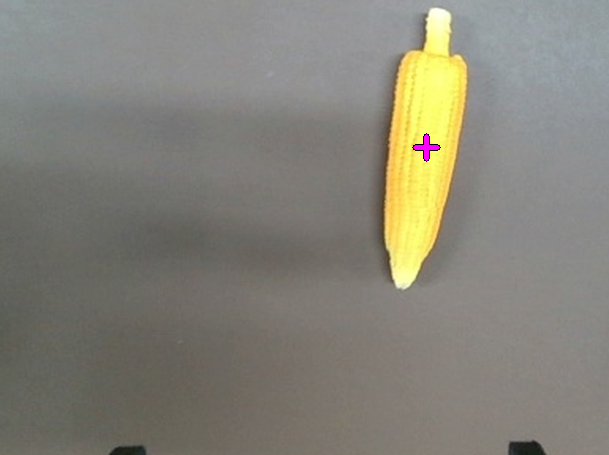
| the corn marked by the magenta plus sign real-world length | 20.9 cm |
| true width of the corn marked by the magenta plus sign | 5.0 cm |
